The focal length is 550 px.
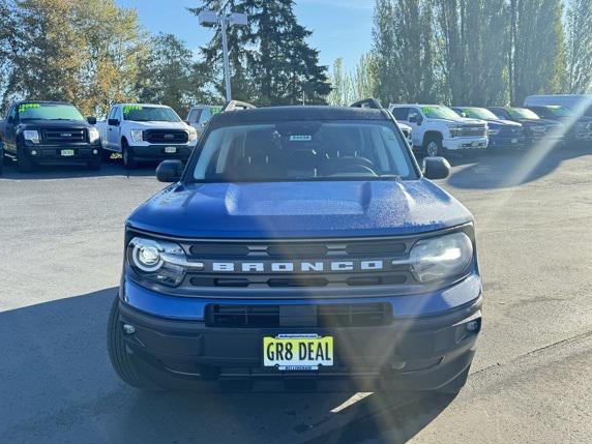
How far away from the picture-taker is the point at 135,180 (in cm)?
1414

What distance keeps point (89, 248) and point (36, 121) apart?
30.3 ft

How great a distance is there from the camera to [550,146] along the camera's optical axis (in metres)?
21.4

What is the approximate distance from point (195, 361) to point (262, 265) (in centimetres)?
55

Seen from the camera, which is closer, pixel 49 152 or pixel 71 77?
pixel 49 152

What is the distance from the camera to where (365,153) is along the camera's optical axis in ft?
13.6

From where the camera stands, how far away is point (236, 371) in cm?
262

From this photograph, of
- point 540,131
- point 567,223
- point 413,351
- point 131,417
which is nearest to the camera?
point 413,351

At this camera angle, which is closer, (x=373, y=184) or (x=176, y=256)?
(x=176, y=256)

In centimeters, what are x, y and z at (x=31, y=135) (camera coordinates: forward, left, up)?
(1445, 686, 226)

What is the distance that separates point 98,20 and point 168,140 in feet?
83.4

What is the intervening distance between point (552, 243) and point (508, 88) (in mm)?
33988

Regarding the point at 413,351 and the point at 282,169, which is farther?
the point at 282,169

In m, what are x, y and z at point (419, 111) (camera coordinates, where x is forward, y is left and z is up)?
(19.44, -4.36, 3.91)

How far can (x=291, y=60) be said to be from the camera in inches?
1544

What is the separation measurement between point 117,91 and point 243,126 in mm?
37442

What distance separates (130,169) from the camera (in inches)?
636

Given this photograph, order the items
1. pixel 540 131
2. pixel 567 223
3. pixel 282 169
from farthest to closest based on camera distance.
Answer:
pixel 540 131 > pixel 567 223 > pixel 282 169

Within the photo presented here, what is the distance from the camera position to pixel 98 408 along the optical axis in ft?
10.8

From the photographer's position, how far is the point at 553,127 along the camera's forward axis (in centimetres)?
2139

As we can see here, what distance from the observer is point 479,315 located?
9.17 ft

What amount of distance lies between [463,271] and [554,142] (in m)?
21.1

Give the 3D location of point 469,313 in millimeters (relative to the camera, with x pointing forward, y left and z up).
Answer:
(2712, -850, -447)
